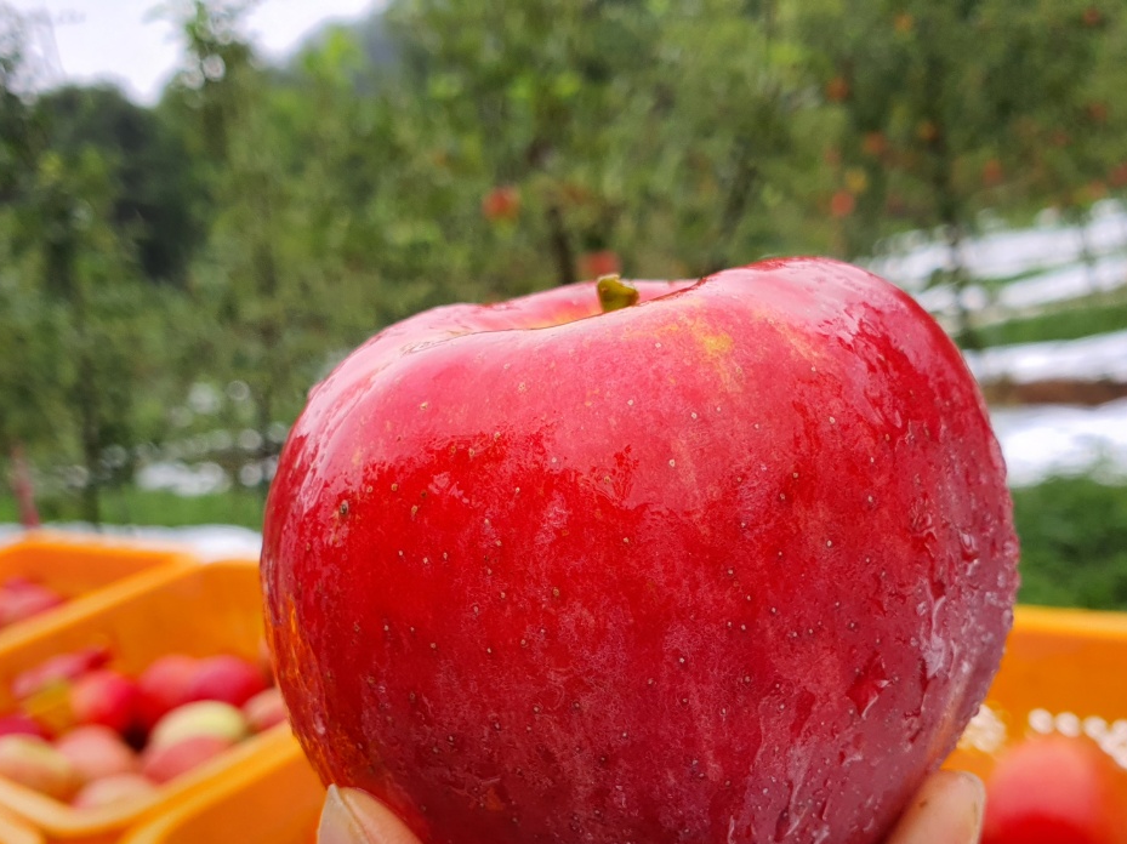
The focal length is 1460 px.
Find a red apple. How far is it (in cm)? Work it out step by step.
Location: (647, 594)
Edge pixels: (280, 682), (1007, 508)
Apparent span = sqrt((1007 - 280)^2 + (682 - 508)^2) = 748 px
Real span ≈ 8.4 cm
Depth = focal length * real span / apparent span = 1460 * 8.4 / 748 = 16.4 cm
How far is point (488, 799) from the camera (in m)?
0.166
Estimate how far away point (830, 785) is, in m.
0.168
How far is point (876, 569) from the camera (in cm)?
16.4
